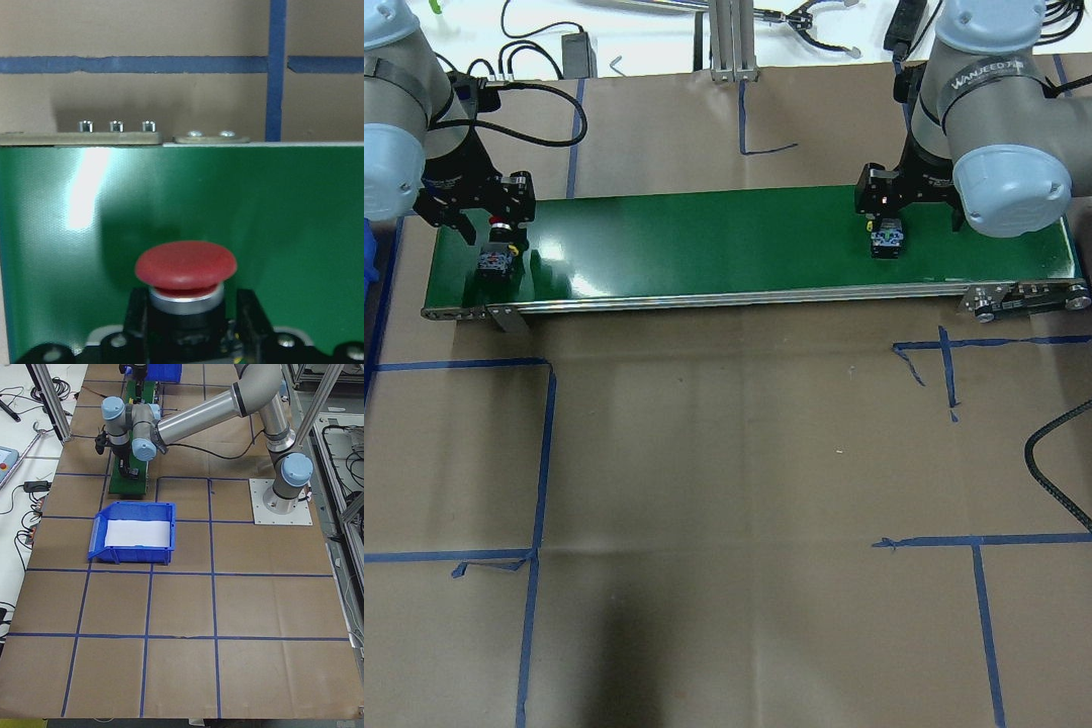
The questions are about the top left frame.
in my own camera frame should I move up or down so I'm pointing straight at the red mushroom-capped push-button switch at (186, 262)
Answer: up
